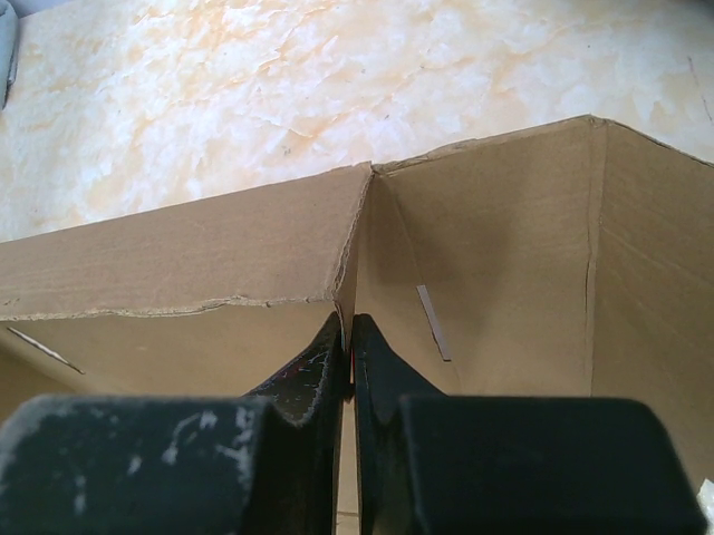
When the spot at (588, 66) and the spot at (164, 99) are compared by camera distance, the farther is the spot at (164, 99).
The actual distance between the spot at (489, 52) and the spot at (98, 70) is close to 17.2 inches.
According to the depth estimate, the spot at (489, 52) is 12.3 inches from the camera.
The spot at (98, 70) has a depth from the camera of 19.5 inches.
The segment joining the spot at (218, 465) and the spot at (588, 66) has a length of 13.2 inches.
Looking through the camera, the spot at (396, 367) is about 3.8 inches away.
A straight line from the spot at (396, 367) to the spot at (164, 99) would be 17.4 inches long.
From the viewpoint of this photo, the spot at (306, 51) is 15.0 inches away.
